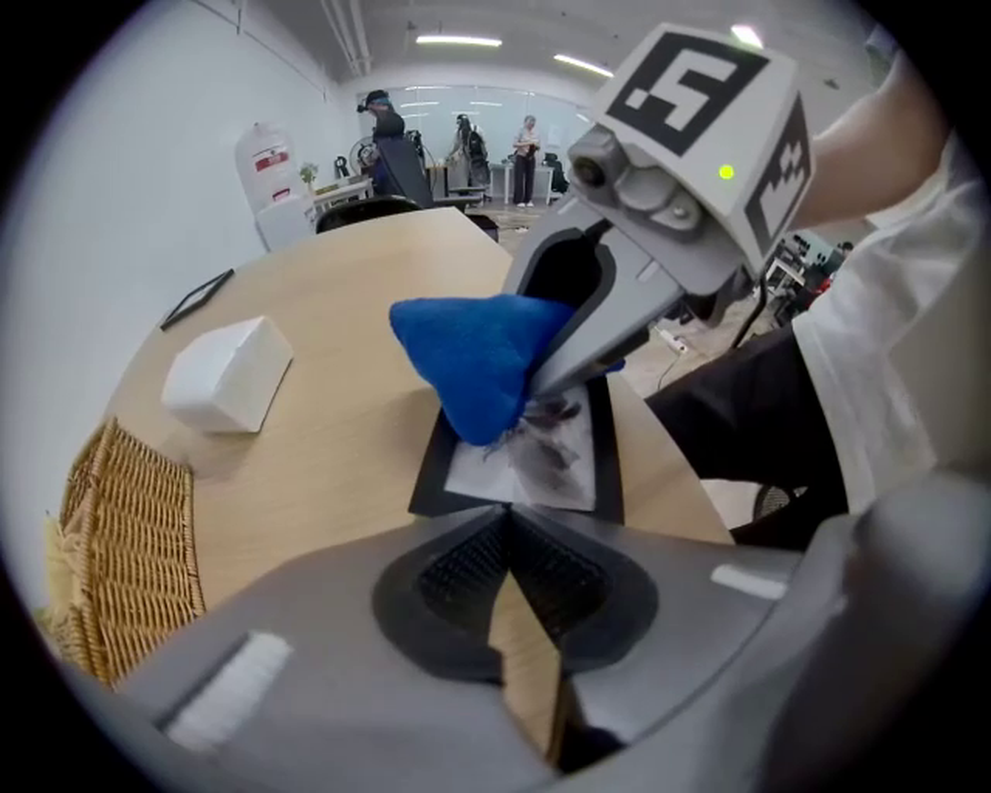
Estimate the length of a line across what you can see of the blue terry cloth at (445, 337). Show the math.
Real size ≈ 8.2 cm
Edges: (390, 309), (525, 378)
Apparent size = √((525 − 390)² + (378 − 309)²) = 152 px
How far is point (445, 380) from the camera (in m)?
0.115
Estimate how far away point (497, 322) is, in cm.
11.2
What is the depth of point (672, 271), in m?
0.075
